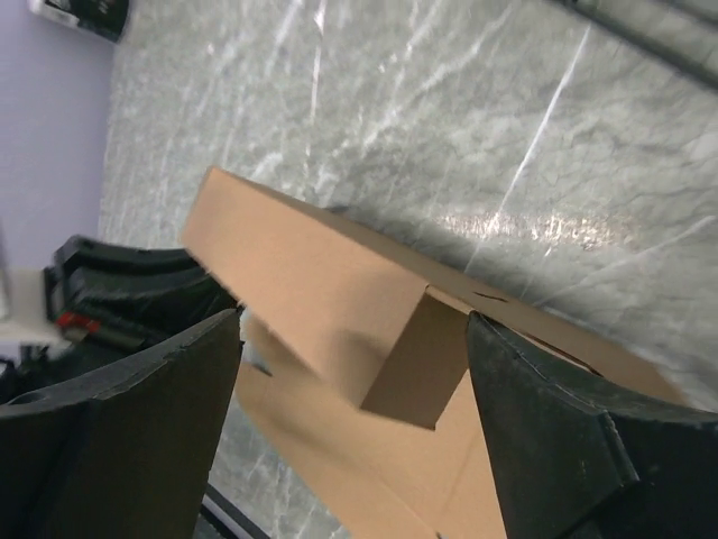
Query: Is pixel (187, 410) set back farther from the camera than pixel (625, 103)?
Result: Nope
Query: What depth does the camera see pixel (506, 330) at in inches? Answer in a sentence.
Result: Pixel (506, 330) is at a depth of 4.9 inches.
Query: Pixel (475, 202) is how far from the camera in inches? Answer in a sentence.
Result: From the look of it, pixel (475, 202) is 9.5 inches from the camera.
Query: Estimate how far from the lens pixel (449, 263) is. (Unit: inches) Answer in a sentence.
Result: Measured from the camera, pixel (449, 263) is 9.9 inches away.
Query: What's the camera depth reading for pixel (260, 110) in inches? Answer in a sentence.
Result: The range from the camera to pixel (260, 110) is 15.4 inches.
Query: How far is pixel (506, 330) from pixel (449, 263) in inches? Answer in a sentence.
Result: The distance from pixel (506, 330) to pixel (449, 263) is 5.1 inches.
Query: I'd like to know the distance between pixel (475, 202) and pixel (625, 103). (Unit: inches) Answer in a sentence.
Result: The distance separating pixel (475, 202) and pixel (625, 103) is roughly 3.2 inches.
